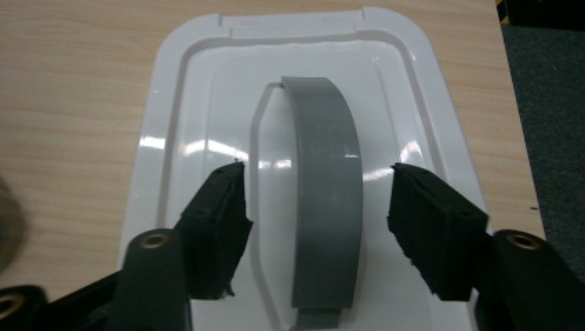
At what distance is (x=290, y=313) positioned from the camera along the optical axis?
125 millimetres

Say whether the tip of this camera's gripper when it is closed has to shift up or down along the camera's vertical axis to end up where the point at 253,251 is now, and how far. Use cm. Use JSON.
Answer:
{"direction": "down", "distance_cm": 3.3}

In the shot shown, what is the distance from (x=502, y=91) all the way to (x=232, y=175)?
17.8 cm

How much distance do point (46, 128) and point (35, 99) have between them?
0.03 m

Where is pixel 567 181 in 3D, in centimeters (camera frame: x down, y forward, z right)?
(4.7, 86.4, 80.0)

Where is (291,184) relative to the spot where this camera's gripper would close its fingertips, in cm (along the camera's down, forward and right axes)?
(0.3, 3.7, -0.9)

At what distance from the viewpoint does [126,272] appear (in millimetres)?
58

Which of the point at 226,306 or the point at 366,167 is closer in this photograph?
the point at 226,306

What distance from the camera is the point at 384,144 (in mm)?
164

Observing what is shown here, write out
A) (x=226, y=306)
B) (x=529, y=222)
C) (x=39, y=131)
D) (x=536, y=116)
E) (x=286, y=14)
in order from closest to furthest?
1. (x=226, y=306)
2. (x=529, y=222)
3. (x=39, y=131)
4. (x=286, y=14)
5. (x=536, y=116)

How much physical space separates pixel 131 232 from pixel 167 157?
4.0 cm

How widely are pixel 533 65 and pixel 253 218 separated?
1.27m

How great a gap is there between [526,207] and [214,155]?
16.2 cm

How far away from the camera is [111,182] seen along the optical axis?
0.16 meters

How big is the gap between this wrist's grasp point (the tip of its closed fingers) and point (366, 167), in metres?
0.06

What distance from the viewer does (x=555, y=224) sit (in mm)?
819

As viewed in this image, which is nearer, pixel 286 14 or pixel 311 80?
pixel 311 80

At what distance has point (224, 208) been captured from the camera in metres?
0.07

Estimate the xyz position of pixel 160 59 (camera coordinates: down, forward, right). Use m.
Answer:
(-0.063, 0.180, -0.079)

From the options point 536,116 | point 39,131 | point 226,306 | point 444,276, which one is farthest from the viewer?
point 536,116

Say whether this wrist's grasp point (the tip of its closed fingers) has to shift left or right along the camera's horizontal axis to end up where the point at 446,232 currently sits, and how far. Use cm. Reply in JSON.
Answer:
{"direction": "right", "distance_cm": 2.7}

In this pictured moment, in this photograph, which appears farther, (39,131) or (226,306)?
(39,131)

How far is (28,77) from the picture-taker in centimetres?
19.0

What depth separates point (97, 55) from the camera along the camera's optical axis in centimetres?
19.7

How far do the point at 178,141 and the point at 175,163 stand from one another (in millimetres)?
13

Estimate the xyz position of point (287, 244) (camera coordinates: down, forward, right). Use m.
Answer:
(0.037, 0.138, -0.002)

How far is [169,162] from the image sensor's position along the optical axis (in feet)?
0.51
